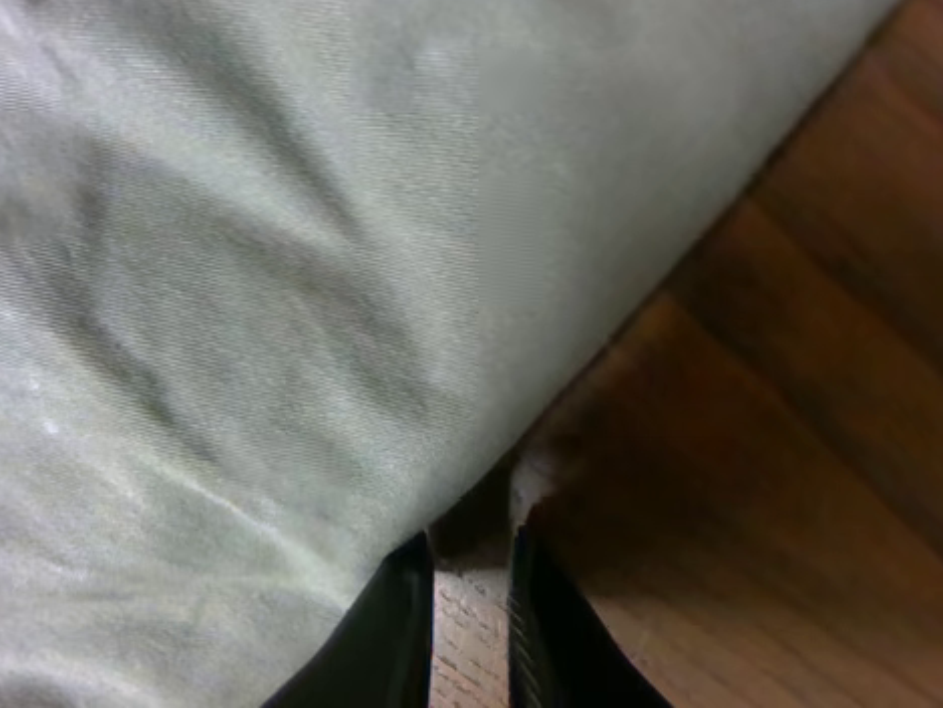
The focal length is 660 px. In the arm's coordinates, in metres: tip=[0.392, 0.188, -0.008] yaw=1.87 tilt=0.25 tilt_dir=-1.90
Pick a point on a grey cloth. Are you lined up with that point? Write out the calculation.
Grey cloth: at (262, 224)
Where the gripper would land: (475, 569)
Error right in the image ~ -0.031 m
Error up in the image ~ 0.050 m
Image right, in the arm's axes = (cos(yaw), sin(yaw)) = (cos(1.87), sin(1.87)) = (-0.295, 0.956)
Image up, in the arm's axes = (-sin(yaw), cos(yaw)) = (-0.956, -0.295)
Move = error right * image right + error up * image up = -0.031 * (-0.295, 0.956) + 0.050 * (-0.956, -0.295) = (-0.039, -0.044) m
Target = tip + move = (0.392, 0.188) + (-0.039, -0.044) = (0.353, 0.144) m
Length of the move = sqrt((-0.039)**2 + (-0.044)**2) = 0.059 m
Lined up (within 0.02 m)? 0.059 >= 0.02, so no
